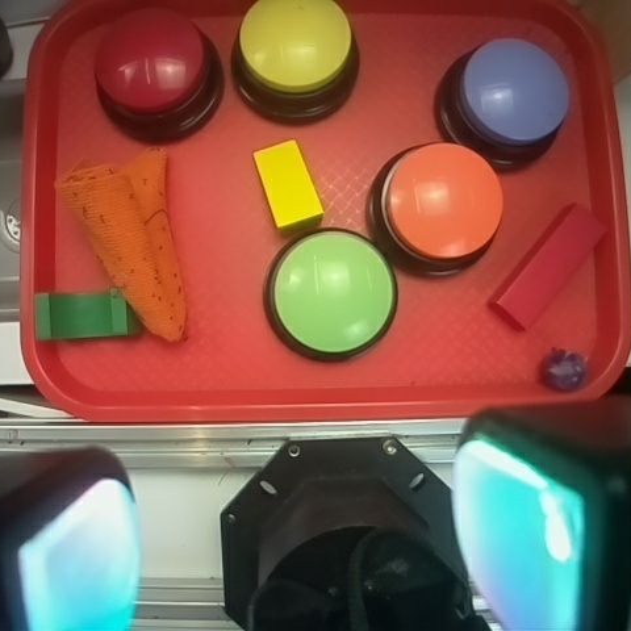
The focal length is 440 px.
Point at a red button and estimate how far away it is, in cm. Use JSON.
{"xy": [151, 69], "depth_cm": 26.0}
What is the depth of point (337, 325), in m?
0.263
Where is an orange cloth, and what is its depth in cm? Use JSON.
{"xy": [130, 237], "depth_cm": 24.0}
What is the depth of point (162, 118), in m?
0.275
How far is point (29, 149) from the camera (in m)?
0.282
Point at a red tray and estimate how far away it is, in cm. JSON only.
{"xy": [50, 381], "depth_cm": 27.8}
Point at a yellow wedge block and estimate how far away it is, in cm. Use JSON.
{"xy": [288, 184], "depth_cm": 27.5}
